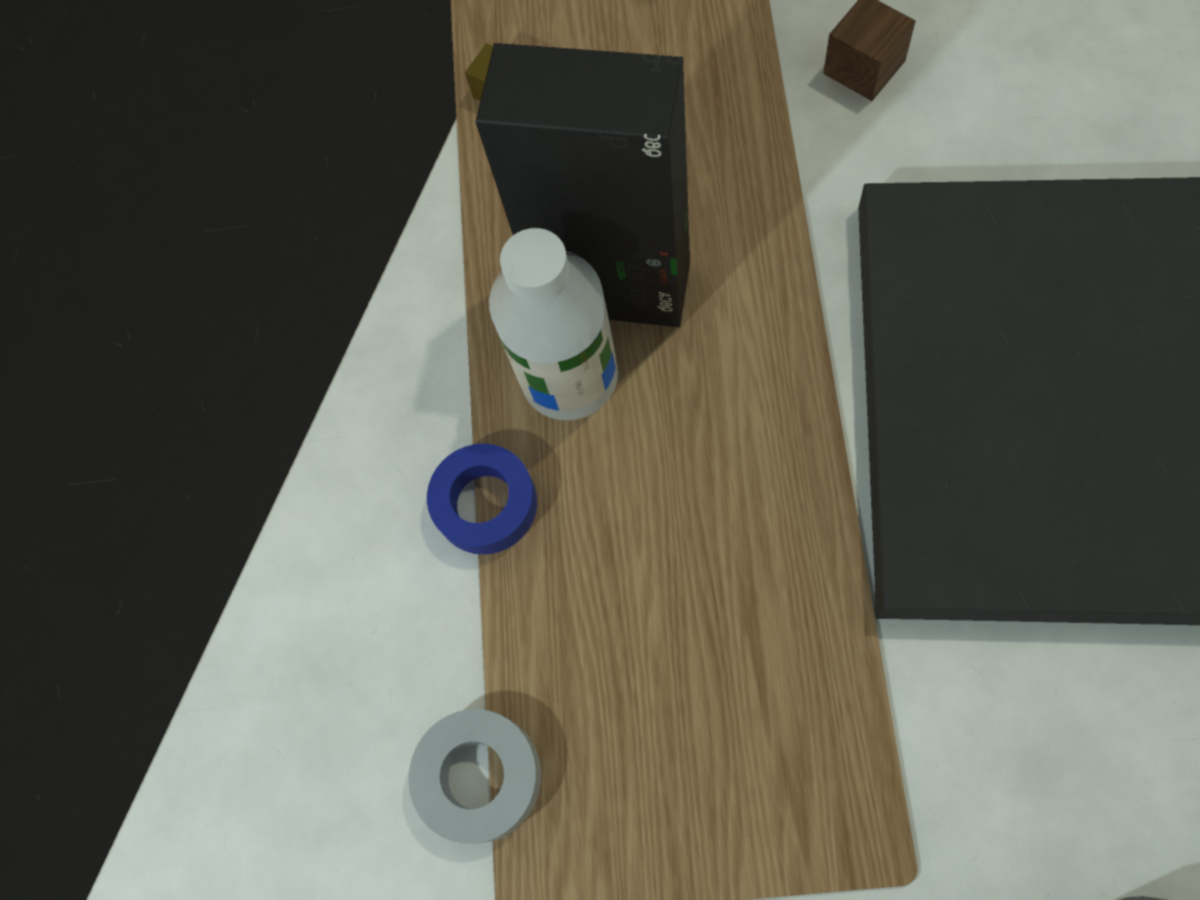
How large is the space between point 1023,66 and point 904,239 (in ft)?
0.520

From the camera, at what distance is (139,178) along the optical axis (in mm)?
1582

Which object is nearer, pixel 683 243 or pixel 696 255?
pixel 683 243

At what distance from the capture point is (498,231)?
65.5 centimetres

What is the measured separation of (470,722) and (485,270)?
0.263 m

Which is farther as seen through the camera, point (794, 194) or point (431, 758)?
point (794, 194)

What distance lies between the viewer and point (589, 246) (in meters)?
0.550

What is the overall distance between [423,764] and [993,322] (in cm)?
37.3

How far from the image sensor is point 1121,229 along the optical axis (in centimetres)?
59.0

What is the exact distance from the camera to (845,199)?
2.109 feet

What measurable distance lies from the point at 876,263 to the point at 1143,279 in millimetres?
139

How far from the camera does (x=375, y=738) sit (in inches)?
22.29

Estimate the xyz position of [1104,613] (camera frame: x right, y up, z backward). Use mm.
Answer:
(243, -79, -526)

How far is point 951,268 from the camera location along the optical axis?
592mm

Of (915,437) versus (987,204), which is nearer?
(915,437)

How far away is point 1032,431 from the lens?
21.98 inches

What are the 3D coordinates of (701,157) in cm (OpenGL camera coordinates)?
(6.1, 17.6, -65.9)

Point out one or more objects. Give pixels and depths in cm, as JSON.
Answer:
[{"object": "block", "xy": [868, 47], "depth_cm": 63.3}, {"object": "box", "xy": [596, 165], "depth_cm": 47.9}]
